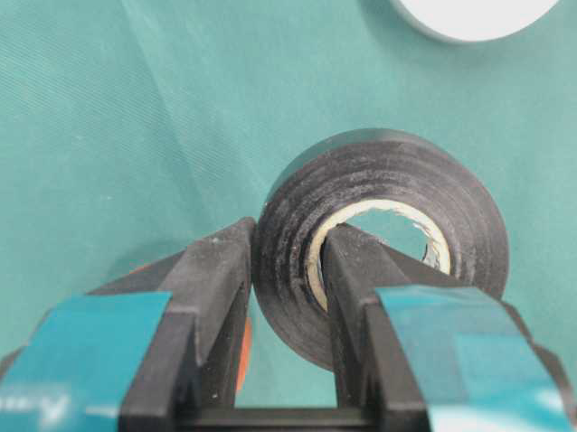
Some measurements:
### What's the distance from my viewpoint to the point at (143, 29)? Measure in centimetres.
24.7 cm or so.

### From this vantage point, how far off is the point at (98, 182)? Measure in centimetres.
Its depth is about 26.1 cm.

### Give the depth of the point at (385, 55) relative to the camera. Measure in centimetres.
24.8 cm.

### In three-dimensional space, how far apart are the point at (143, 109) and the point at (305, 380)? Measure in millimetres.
Looks like 148 mm.

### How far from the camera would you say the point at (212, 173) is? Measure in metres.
0.259 m, roughly.

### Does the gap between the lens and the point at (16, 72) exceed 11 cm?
yes

